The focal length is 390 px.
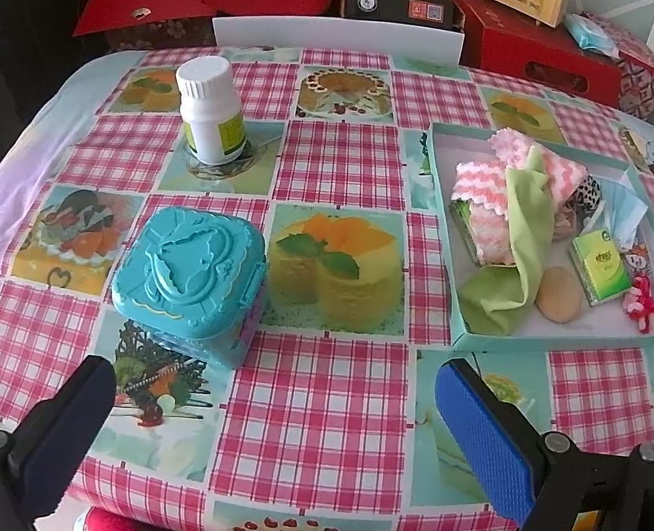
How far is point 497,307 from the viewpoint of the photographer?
0.263 metres

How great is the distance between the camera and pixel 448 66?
487 mm

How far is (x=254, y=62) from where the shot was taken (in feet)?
1.540

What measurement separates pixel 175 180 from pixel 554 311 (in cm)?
37.0

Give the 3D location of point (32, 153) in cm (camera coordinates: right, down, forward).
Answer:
(-36.5, -13.9, 36.4)

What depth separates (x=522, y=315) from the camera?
282 millimetres

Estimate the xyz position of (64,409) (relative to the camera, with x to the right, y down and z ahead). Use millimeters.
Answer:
(-60, 35, 70)

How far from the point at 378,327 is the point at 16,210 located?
15.30 inches

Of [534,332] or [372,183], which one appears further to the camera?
[372,183]

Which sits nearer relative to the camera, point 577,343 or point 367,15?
point 577,343

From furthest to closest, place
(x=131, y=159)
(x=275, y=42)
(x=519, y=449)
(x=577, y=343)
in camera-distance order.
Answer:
(x=275, y=42), (x=131, y=159), (x=577, y=343), (x=519, y=449)

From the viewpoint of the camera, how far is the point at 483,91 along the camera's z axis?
460mm

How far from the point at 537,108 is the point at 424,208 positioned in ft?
0.946

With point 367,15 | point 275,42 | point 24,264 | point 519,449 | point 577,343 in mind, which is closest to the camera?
point 519,449

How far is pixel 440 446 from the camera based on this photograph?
0.235 meters

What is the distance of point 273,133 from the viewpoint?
39.9 centimetres

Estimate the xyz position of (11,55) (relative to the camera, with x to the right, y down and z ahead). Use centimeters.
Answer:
(-55.9, -38.3, 44.3)

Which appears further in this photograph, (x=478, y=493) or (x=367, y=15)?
(x=367, y=15)

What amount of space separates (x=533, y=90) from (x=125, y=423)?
25.12 inches

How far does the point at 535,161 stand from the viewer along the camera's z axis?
0.281 m

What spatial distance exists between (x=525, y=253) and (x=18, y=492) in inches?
12.09

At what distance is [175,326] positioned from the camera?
0.189m

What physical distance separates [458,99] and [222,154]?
311mm
